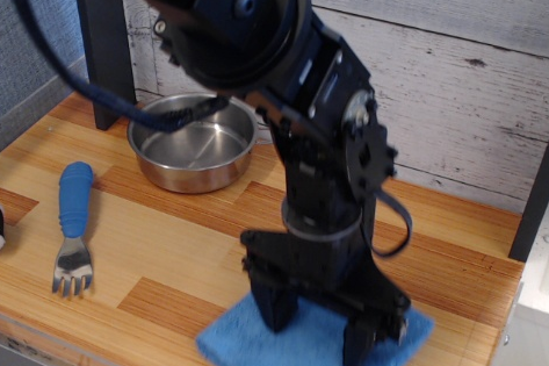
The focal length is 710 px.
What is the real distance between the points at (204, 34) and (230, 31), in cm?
1.0
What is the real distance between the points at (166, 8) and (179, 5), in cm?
1.2
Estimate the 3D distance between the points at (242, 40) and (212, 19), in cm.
1.6
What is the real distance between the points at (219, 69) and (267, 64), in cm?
1.5
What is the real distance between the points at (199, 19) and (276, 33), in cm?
3.0
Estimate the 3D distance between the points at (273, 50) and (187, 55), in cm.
2.9
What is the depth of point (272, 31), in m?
0.215
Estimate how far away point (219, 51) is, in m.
0.222
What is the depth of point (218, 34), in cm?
20.1
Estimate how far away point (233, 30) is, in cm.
20.6
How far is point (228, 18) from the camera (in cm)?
20.1
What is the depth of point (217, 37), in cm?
20.6
